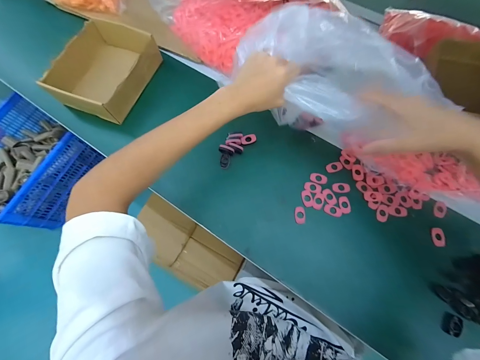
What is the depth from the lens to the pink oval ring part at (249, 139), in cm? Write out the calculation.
Opposite edges: (241, 141), (256, 137)
True size parallel to the image plane ≈ 3.4 cm
Size in pixels = √((256 - 241)² + (141 - 137)²) = 16 px
Focal length ≈ 220 px
Distance = focal length × true size / size in pixels = 220 × 3.4 / 16 = 46.8 cm
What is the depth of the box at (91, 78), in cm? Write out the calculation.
Opposite edges: (129, 26), (75, 108)
True size parallel to the image plane ≈ 22.3 cm
Size in pixels = √((129 - 75)² + (108 - 26)²) = 98 px
Distance = focal length × true size / size in pixels = 220 × 22.3 / 98 = 50.1 cm
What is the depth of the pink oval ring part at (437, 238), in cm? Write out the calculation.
Opposite edges: (438, 227), (438, 247)
True size parallel to the image plane ≈ 3.5 cm
Size in pixels = 247 - 227 = 20 px
Distance = focal length × true size / size in pixels = 220 × 3.5 / 20 = 38.5 cm
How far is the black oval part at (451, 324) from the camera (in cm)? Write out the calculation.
Opposite edges: (441, 319), (463, 328)
True size parallel to the image plane ≈ 3.8 cm
Size in pixels = √((463 - 441)² + (328 - 319)²) = 24 px
Distance = focal length × true size / size in pixels = 220 × 3.8 / 24 = 34.8 cm
